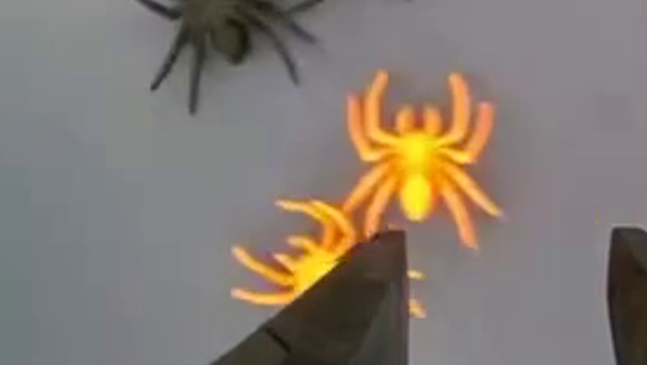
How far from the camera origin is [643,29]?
126 mm

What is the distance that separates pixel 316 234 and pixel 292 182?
1.1 centimetres

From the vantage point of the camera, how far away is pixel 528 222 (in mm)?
138

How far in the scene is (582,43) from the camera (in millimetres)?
128

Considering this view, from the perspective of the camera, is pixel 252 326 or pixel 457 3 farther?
pixel 252 326

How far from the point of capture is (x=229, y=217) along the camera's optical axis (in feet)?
0.49

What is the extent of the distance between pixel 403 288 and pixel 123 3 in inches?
3.24

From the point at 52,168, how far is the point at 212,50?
0.04 m

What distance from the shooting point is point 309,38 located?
137 mm

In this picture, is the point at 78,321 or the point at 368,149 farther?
the point at 78,321

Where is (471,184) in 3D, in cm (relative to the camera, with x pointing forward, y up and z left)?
(13.6, 0.0, -2.7)

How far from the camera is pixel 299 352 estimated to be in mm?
70

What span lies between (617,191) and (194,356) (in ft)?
0.29

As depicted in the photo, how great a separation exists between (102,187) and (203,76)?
0.097 feet

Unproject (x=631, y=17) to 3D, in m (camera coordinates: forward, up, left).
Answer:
(0.125, 0.029, -0.053)

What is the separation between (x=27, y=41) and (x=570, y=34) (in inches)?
3.88

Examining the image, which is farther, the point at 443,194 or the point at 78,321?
the point at 78,321

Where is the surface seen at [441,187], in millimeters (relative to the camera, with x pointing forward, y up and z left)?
(137, -1, -21)

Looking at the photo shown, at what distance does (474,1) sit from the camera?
0.13m

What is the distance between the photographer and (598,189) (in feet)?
0.44

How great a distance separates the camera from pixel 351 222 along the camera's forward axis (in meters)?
0.14
